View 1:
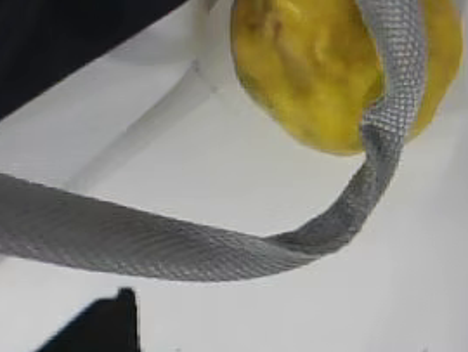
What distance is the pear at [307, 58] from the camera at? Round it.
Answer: 0.25 m
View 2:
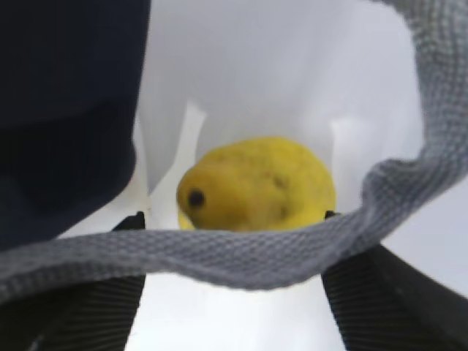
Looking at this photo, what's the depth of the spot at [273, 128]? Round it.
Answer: 0.20 m
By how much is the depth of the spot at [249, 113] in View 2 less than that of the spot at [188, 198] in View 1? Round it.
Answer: 0.12 m
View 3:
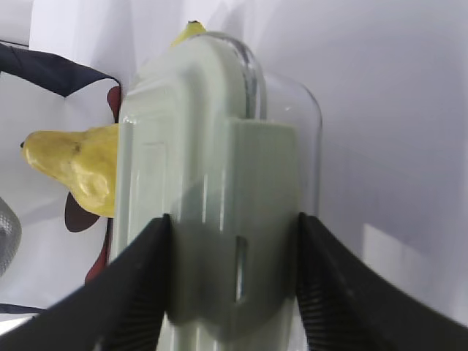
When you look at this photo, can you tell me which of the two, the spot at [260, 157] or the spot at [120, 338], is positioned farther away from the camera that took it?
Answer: the spot at [260, 157]
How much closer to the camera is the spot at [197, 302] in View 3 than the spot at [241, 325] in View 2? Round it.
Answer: 0.09 m
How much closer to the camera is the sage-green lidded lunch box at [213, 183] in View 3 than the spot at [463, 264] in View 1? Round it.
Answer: 0.20 m
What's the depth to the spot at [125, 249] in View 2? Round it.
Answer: 0.10 m
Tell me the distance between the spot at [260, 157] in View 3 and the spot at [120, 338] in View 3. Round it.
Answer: 0.06 m
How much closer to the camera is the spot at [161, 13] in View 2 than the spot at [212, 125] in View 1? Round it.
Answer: 0.11 m
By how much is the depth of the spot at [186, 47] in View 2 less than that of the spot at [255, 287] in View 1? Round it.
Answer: 0.12 m
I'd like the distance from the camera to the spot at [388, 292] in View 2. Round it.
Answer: 0.07 m
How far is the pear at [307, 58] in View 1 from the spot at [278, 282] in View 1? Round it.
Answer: 0.11 m
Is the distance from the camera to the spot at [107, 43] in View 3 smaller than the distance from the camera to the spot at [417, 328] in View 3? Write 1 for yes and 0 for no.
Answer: 0
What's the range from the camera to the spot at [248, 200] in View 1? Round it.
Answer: 0.32 m
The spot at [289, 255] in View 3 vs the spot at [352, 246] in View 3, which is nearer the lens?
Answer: the spot at [289, 255] in View 3
